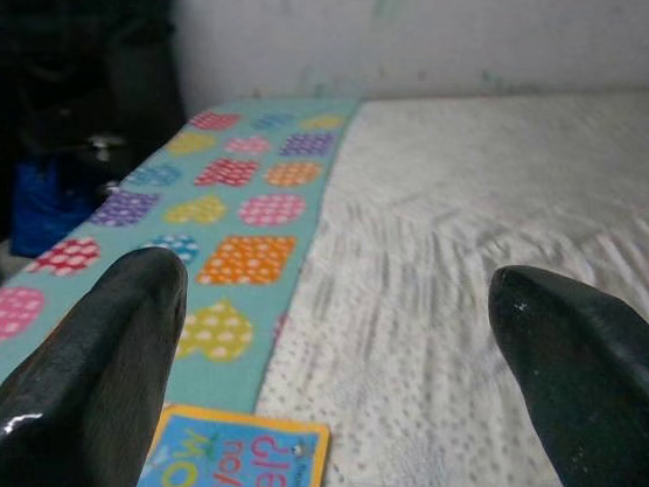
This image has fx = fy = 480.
Q: Given 0.2 meters, is the spot at x=599, y=313 nearer the camera than that? Reply YES or NO.
A: YES
Q: Give me the depth of the spot at x=545, y=175. Roughly is fine. Tell me briefly.
A: 0.94 meters from the camera.
Q: Give me the range from the camera to the spot at x=502, y=293. Roughly is fine. Tell me briefly.
A: Roughly 0.10 meters.
